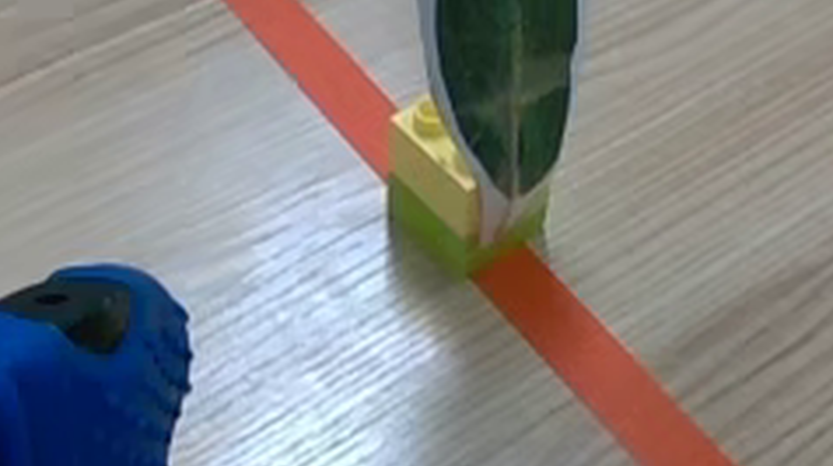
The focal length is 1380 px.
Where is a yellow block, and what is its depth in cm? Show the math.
Position in the image: (421, 152)
Edge pixels: (400, 114), (468, 241)
Apparent span = sqrt((468 - 400)**2 + (241 - 114)**2) = 144 px
Real span ~ 3.8 cm
Distance = focal length * real span / apparent span = 1380 * 3.8 / 144 = 36.4 cm
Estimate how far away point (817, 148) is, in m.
0.415
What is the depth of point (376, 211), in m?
0.392
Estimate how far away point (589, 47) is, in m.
0.438
